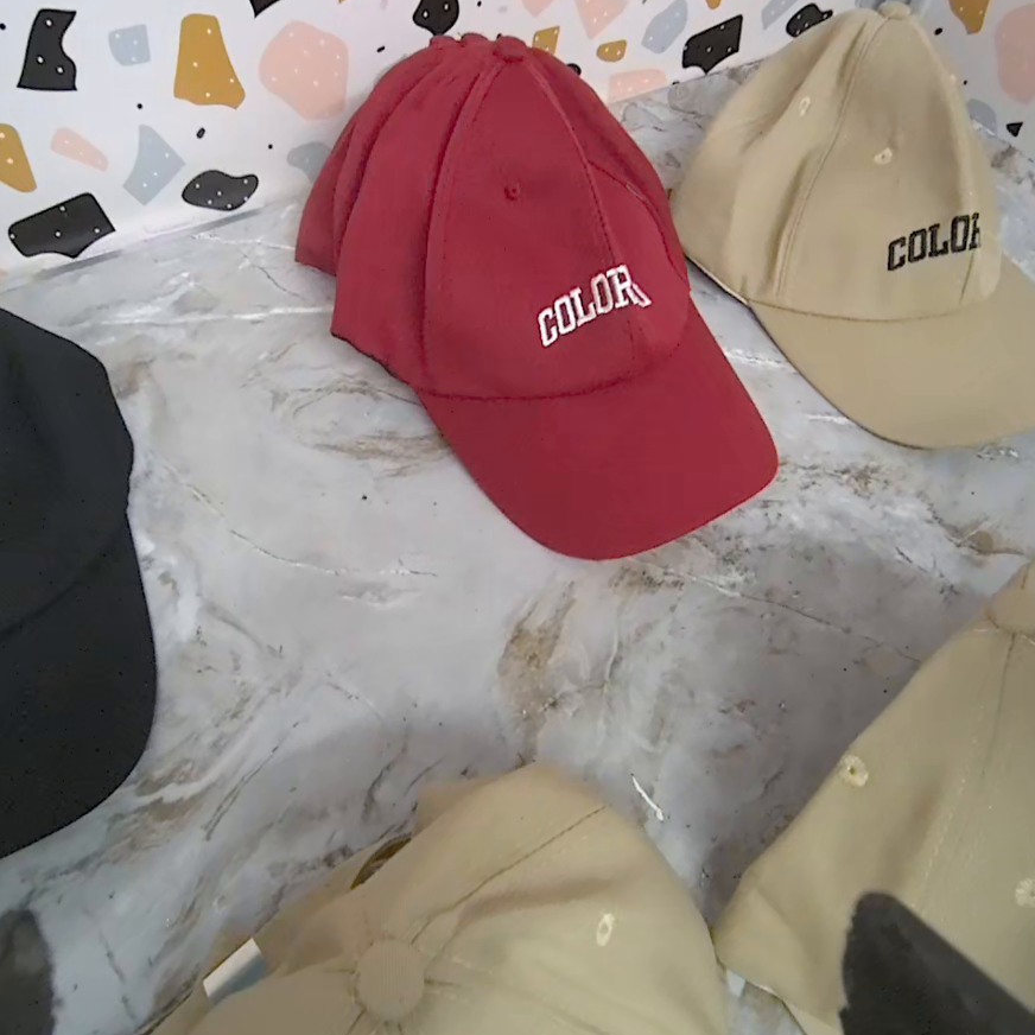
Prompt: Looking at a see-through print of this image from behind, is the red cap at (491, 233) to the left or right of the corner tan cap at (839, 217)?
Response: Right.

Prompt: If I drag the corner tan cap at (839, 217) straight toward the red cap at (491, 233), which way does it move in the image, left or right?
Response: Left.

